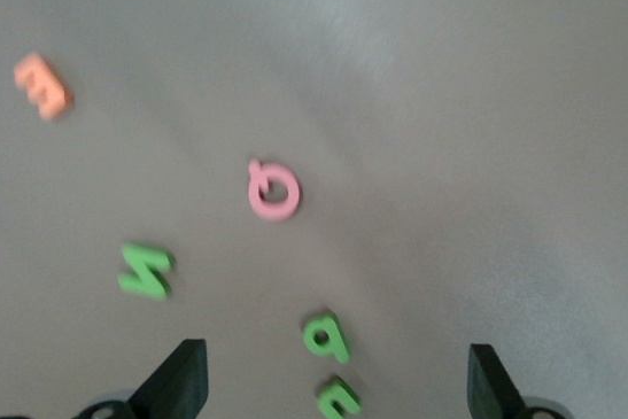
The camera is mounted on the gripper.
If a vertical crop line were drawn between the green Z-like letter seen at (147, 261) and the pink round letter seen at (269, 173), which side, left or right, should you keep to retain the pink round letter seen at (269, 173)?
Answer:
Right
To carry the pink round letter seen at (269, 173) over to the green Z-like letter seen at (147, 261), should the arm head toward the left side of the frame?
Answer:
Yes
